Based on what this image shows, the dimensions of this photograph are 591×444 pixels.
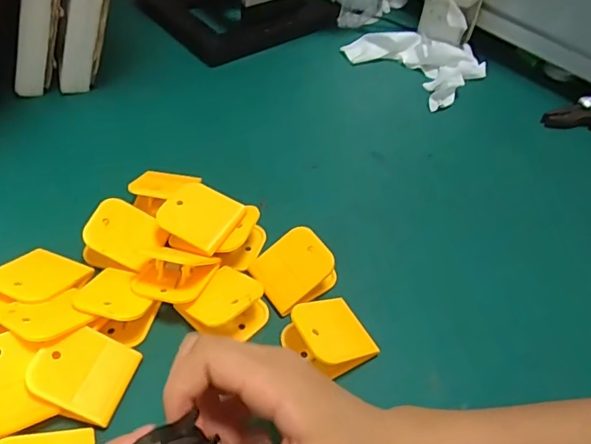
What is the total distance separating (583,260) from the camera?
0.509 metres

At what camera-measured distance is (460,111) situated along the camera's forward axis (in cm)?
51.7

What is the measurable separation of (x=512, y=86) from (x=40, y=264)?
504mm

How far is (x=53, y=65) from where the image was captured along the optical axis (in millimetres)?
471

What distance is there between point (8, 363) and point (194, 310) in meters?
0.111

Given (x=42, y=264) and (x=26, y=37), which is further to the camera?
(x=26, y=37)

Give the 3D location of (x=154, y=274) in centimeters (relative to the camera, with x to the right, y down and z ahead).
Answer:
(-9.9, 3.7, 34.4)

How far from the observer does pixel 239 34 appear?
0.573 metres

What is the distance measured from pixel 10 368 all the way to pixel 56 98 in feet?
0.998

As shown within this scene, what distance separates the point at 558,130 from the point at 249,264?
363 mm

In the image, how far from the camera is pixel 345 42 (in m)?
0.581

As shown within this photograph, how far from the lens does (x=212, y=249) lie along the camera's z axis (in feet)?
1.143

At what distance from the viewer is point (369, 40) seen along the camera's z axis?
1.876 feet

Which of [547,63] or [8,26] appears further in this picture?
[547,63]

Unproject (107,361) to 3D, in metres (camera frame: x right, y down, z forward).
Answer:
(-0.116, 0.086, 0.301)

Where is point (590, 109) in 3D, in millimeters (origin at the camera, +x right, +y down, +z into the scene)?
(307, -117, 509)

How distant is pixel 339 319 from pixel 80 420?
16.9cm

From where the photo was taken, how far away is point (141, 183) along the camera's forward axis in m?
0.384

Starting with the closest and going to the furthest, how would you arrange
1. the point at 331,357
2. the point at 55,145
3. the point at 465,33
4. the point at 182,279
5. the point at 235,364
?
the point at 235,364 < the point at 331,357 < the point at 182,279 < the point at 55,145 < the point at 465,33

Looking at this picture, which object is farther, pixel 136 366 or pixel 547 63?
pixel 547 63

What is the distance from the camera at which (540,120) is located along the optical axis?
0.509 meters

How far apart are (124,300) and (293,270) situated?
0.117m

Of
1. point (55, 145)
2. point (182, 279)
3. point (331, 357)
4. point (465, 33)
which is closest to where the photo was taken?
point (331, 357)
